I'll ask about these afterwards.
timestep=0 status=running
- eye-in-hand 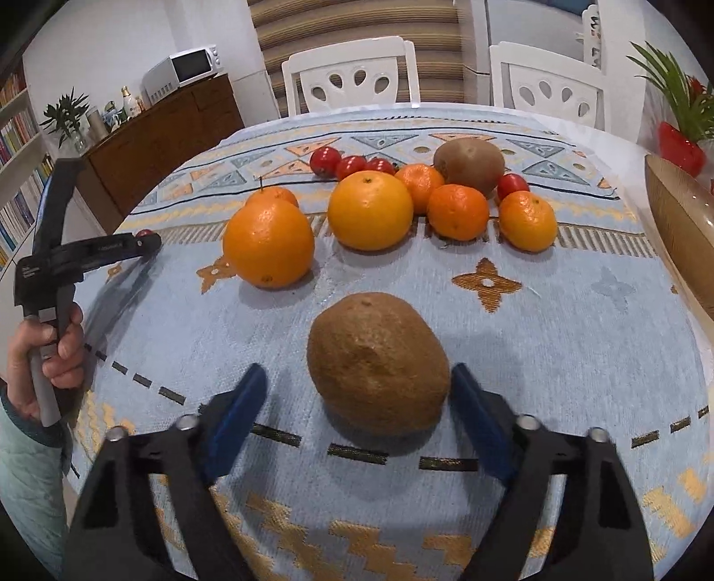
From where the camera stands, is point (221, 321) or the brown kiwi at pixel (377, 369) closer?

the brown kiwi at pixel (377, 369)

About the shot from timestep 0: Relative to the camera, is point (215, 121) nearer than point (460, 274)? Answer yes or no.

no

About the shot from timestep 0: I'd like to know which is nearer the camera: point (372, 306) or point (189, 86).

point (372, 306)

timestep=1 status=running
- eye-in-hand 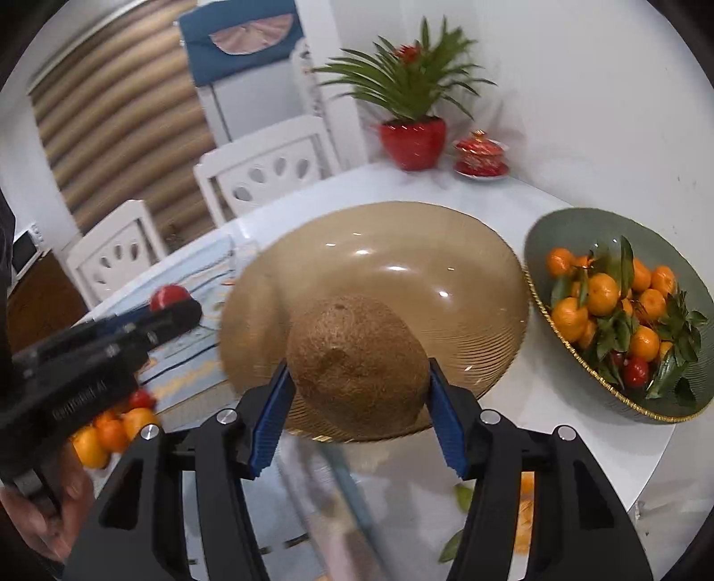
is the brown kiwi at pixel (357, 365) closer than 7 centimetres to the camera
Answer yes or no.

no

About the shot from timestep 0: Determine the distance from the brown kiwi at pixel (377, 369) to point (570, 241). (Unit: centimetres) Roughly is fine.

18 centimetres

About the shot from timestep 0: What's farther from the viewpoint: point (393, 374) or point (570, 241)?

point (570, 241)

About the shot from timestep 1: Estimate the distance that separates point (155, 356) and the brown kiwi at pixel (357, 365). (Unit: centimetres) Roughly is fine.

35 centimetres

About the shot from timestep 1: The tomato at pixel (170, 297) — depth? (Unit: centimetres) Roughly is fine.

13 centimetres

